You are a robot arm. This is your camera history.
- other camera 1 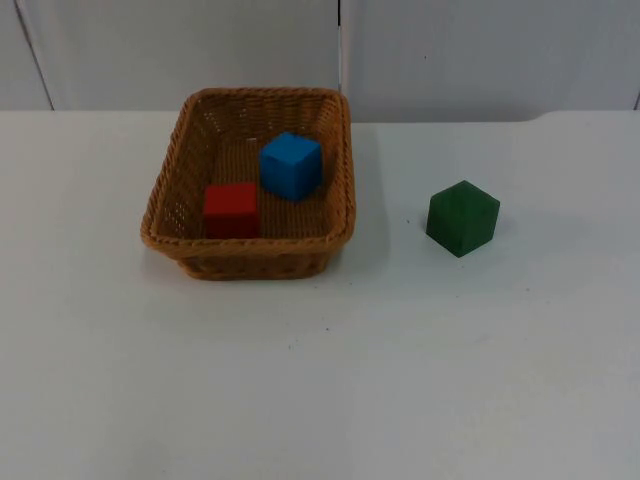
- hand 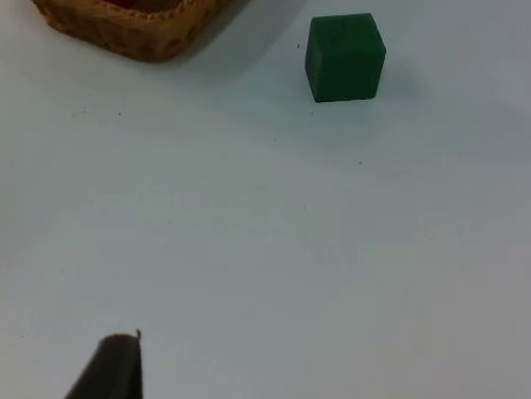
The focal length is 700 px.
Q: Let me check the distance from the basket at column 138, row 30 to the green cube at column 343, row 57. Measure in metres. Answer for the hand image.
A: It's about 0.165 metres.
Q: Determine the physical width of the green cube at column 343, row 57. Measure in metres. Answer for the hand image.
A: Roughly 0.066 metres.
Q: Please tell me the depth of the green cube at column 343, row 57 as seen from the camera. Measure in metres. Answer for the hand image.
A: It's roughly 0.543 metres from the lens.
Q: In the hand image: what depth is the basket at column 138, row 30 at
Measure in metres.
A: That's 0.578 metres.
